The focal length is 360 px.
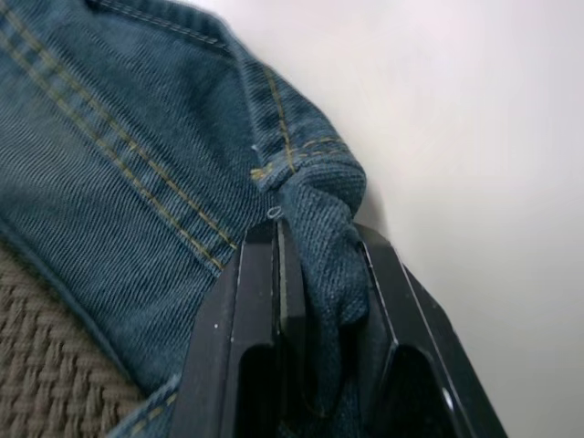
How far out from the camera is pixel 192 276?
97mm

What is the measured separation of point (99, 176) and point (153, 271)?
0.115 feet

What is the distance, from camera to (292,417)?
0.065m

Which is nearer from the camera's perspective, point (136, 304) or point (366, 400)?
point (366, 400)

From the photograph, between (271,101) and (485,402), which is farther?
(271,101)

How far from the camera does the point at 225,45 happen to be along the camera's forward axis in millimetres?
115

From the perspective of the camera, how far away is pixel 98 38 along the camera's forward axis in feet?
0.399

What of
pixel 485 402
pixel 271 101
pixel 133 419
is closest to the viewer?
pixel 485 402

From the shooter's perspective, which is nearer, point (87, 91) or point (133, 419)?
point (133, 419)

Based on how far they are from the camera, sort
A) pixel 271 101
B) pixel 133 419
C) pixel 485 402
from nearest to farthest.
pixel 485 402 → pixel 133 419 → pixel 271 101

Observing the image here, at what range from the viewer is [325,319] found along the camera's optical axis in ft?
0.210

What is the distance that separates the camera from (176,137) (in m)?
0.108

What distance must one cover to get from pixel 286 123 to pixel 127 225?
55mm

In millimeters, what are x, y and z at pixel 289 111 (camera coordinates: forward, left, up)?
(99, 1, 29)

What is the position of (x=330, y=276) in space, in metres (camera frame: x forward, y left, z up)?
(0.065, -0.007, -0.011)

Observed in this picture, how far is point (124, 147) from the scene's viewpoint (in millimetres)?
109

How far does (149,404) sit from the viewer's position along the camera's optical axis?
0.250ft

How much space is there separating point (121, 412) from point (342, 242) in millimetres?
66

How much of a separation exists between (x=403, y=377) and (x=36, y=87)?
14.3 centimetres

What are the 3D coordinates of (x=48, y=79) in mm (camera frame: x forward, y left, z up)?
(122, 83, 47)

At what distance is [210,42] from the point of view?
11.7 centimetres

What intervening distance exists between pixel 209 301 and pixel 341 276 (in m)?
0.024
